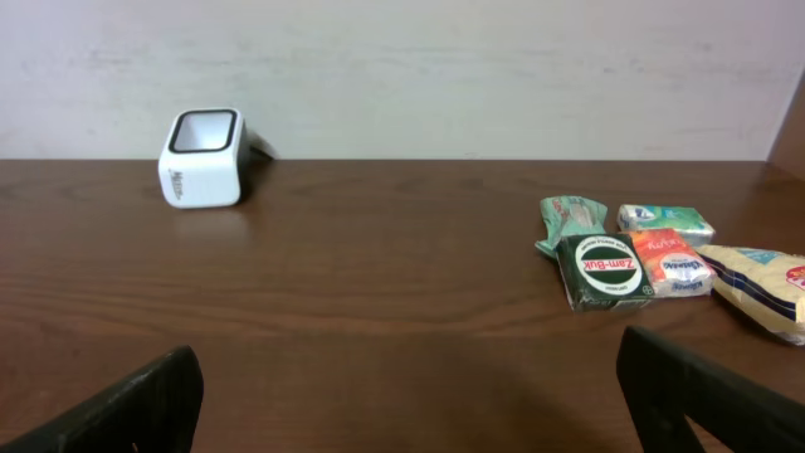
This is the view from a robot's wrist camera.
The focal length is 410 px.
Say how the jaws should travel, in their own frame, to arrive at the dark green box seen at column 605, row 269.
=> Right 17 centimetres, down 10 centimetres, forward 22 centimetres.
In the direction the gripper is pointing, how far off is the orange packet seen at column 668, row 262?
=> 24 centimetres.
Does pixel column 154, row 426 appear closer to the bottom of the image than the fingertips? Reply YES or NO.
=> YES.
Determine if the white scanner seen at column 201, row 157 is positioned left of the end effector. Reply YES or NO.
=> YES.
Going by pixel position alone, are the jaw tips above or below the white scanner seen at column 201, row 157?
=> Below.
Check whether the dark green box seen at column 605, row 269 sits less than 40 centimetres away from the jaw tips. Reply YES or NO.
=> YES.
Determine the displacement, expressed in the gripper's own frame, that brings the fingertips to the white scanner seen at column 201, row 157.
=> Left 23 centimetres, down 5 centimetres, forward 38 centimetres.
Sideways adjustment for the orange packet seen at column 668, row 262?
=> Right 23 centimetres.
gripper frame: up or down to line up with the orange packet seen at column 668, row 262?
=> Down.
